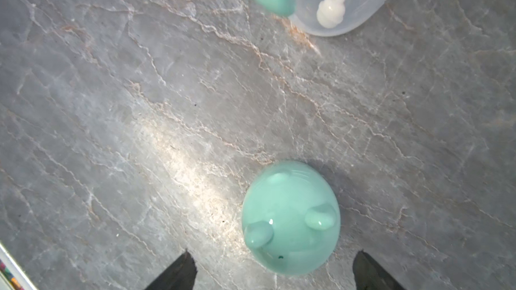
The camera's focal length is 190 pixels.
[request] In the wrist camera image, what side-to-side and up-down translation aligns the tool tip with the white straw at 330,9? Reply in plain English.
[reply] To center the white straw at 330,9 on the tool axis, the gripper moves 3.8cm to the right and 11.3cm up.
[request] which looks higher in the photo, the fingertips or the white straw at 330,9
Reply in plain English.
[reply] The white straw at 330,9 is higher in the photo.
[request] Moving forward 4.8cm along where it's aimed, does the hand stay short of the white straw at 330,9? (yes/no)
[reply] yes
